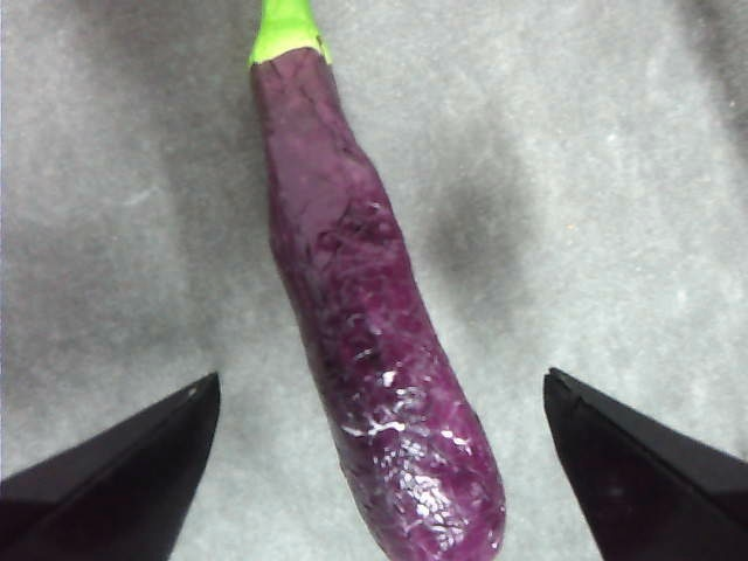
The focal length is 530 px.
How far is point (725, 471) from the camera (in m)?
0.08
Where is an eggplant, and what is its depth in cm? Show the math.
Position in the image: (368, 351)
Edge pixels: (294, 314), (410, 266)
Span in pixels = sqrt((410 - 294)**2 + (314 - 266)**2) = 126 px
Actual span ~ 3.2 cm
Depth = focal length * actual span / span in pixels = 530 * 3.2 / 126 = 13.5 cm
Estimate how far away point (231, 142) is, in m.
0.16
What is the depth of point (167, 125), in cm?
15.9
